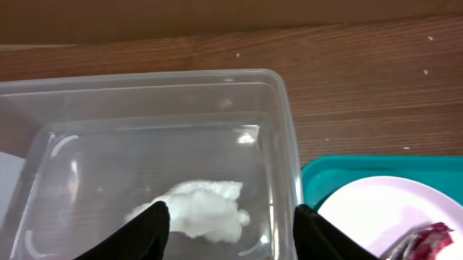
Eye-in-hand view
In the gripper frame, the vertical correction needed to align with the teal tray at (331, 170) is 9.4 centimeters down.
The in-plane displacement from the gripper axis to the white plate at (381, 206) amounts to 16.5 centimeters right and 11.5 centimeters down.
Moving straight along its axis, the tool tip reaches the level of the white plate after 12.3 centimeters.
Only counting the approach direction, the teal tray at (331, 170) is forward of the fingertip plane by 15.9 centimeters.
